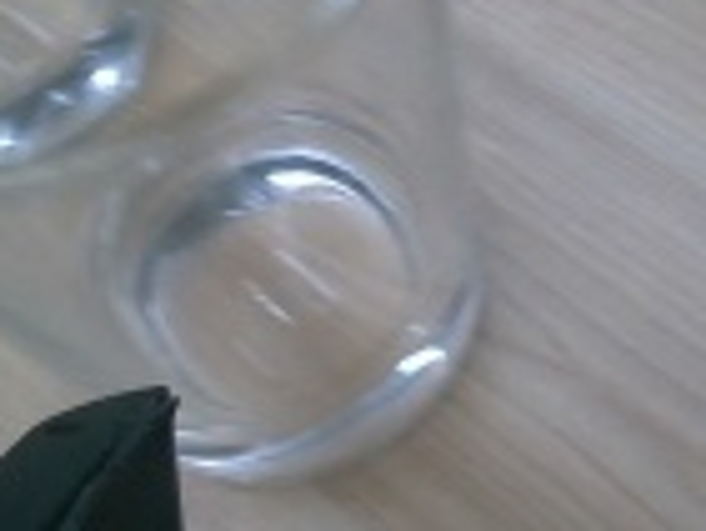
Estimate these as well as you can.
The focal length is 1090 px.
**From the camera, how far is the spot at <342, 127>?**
19.8 cm

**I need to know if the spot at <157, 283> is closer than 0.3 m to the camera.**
yes

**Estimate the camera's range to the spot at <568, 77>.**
19.3 cm

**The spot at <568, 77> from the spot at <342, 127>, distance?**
4.1 cm

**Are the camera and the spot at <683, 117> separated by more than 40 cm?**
no

